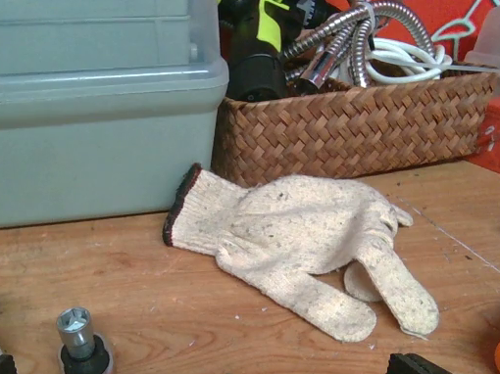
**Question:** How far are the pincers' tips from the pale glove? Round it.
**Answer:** 0.19 meters

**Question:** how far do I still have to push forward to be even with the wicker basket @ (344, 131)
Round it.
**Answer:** 0.27 meters

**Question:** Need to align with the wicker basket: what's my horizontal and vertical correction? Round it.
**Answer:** Right 0.12 meters and up 0.01 meters

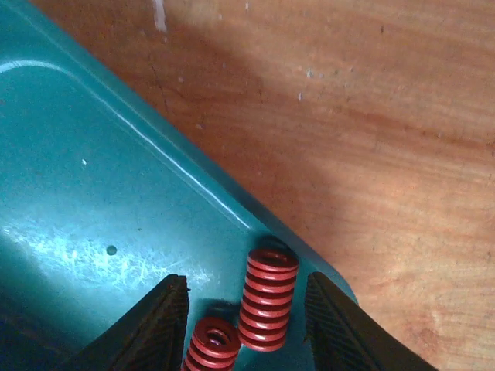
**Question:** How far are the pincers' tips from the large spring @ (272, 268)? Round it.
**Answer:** 0.07 meters

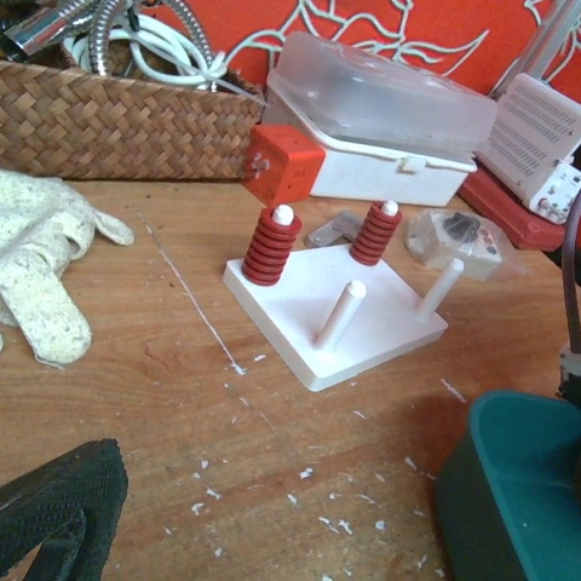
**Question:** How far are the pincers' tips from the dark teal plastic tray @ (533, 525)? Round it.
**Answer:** 0.26 meters

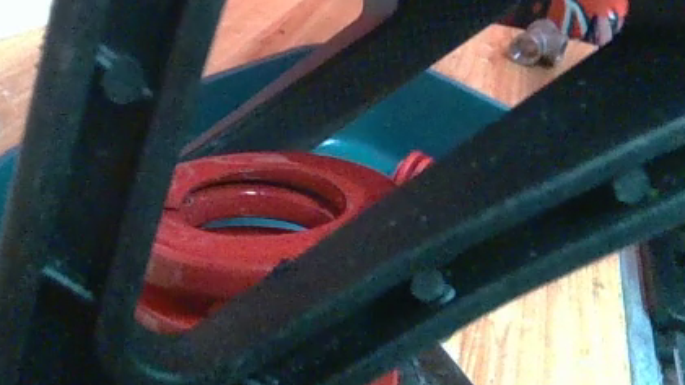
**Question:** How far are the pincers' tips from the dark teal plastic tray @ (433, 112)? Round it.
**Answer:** 0.27 meters

